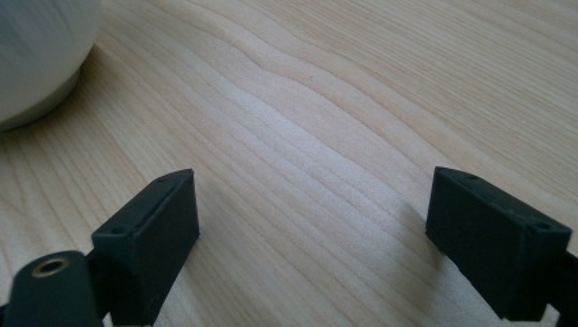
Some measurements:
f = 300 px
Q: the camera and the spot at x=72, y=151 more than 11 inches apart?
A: no
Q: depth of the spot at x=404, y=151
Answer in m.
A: about 0.122 metres
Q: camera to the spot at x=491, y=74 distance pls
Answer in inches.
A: about 5.6 inches
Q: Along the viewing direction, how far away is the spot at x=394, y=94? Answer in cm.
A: about 13.6 centimetres
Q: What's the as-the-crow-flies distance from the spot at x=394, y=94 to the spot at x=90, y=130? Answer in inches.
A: about 5.5 inches
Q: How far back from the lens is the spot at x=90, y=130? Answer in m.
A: about 0.133 metres
